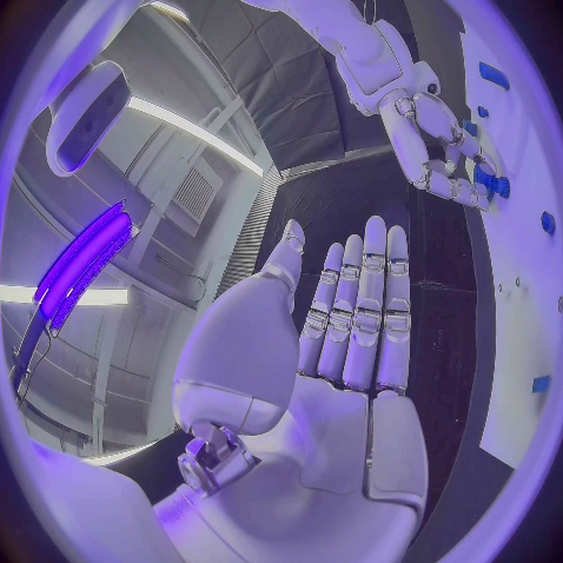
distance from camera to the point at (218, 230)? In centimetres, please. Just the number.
216
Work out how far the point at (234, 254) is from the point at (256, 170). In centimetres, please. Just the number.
86
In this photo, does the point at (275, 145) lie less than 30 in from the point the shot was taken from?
no
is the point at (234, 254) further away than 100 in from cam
no
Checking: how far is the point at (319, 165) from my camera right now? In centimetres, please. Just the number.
122
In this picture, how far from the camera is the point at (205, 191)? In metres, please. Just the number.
2.07
